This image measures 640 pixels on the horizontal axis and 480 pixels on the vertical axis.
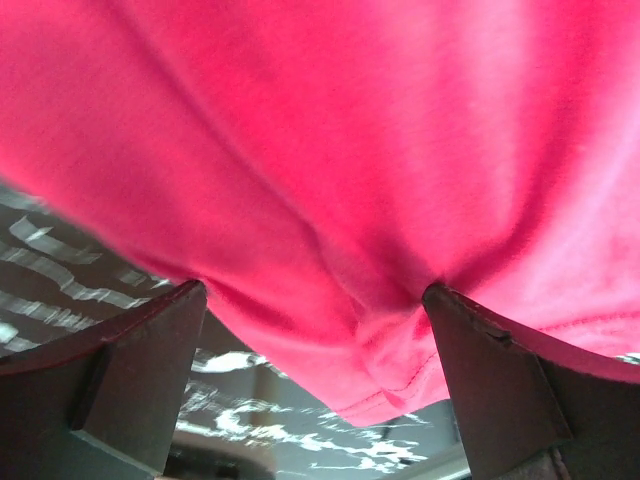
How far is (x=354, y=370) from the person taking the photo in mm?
188

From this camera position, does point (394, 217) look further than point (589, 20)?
Yes

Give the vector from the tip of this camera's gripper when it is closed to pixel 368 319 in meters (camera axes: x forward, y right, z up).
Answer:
(0.011, 0.021, -0.012)

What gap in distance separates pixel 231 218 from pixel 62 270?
76 mm

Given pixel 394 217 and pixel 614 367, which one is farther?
pixel 394 217

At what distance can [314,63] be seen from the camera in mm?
102

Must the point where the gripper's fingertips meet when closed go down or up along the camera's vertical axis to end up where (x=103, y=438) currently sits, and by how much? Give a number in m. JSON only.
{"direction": "down", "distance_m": 0.022}

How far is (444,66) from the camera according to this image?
0.329 ft

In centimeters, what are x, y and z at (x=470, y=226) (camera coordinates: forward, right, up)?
(13.1, 5.0, 0.6)

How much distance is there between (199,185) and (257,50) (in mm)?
48

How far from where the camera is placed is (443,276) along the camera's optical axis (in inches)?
5.70

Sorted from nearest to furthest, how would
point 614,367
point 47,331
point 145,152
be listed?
point 614,367
point 145,152
point 47,331

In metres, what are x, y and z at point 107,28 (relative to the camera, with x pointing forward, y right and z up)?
(0.097, -0.054, 0.054)

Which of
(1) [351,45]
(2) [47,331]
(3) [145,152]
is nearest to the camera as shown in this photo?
(1) [351,45]

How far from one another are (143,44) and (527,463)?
0.439 feet

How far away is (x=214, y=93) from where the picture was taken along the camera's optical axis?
107 millimetres

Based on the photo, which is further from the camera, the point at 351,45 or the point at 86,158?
the point at 86,158

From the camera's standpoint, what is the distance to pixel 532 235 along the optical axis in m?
0.128

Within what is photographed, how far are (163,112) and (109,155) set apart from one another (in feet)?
0.081

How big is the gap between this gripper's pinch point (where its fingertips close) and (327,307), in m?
0.015

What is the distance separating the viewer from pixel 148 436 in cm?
10.3

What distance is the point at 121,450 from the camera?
89mm

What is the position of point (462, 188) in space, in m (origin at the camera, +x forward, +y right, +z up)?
(0.123, 0.045, 0.018)

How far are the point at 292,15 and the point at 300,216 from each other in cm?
6.1

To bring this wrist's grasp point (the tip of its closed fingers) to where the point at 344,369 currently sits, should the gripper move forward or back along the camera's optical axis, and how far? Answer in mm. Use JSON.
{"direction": "forward", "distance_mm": 38}

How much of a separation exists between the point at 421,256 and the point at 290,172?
0.056 metres

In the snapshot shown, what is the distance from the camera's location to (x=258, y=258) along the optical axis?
145 millimetres
